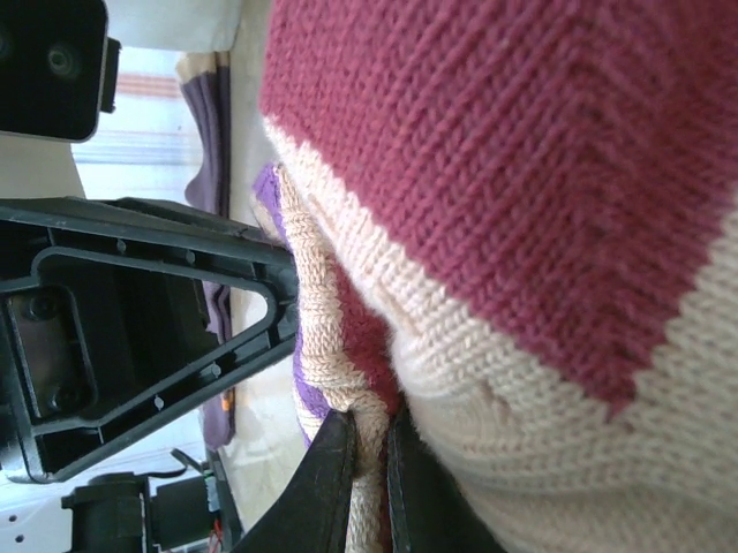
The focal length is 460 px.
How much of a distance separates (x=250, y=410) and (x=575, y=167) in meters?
0.289

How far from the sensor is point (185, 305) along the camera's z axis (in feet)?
0.431

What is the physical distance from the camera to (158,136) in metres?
0.698

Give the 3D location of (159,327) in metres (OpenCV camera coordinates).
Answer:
(-0.057, 0.015, 0.125)

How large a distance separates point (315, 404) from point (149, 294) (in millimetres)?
62

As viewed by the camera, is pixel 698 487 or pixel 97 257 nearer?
pixel 698 487

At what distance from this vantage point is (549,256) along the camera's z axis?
0.186 feet

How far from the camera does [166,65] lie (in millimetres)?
686

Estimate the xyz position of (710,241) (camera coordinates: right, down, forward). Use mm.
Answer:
(38, -4, 50)

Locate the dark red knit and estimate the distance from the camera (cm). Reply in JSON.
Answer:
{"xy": [518, 173], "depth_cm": 5.5}

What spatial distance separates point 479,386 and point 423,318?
0.041 feet

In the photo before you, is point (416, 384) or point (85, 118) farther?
point (85, 118)

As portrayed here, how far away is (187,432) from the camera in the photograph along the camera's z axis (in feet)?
2.561

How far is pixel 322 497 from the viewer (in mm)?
60

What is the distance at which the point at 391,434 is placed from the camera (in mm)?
80

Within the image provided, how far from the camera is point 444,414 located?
71mm

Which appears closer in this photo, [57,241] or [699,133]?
[699,133]

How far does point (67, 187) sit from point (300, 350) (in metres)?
0.093
